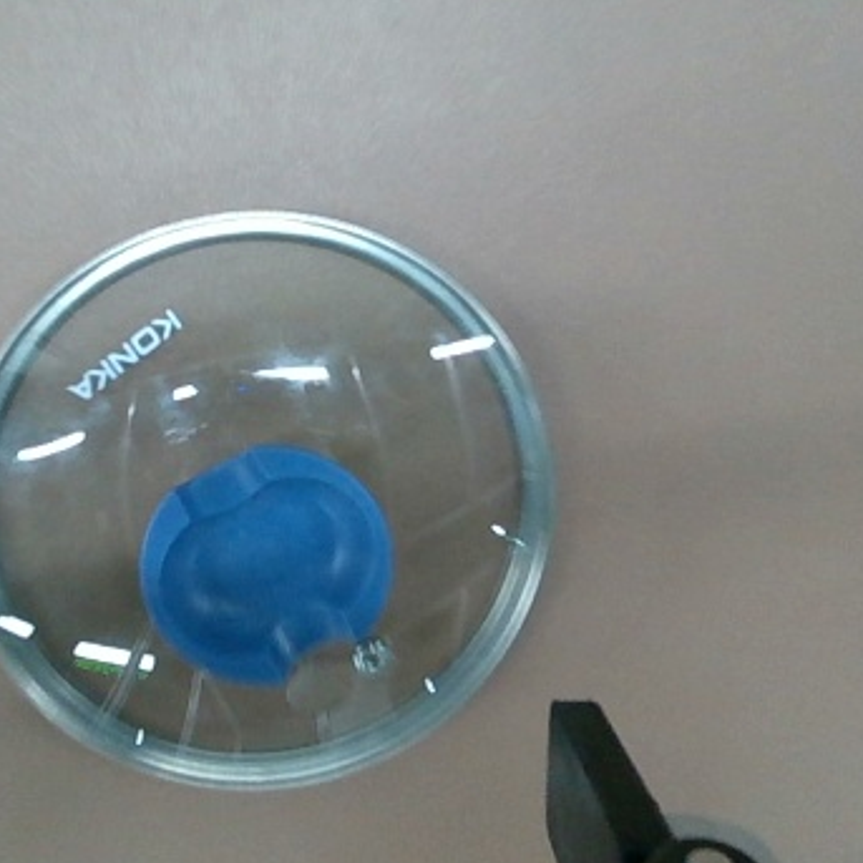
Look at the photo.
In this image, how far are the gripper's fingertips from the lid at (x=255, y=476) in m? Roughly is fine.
0.08 metres
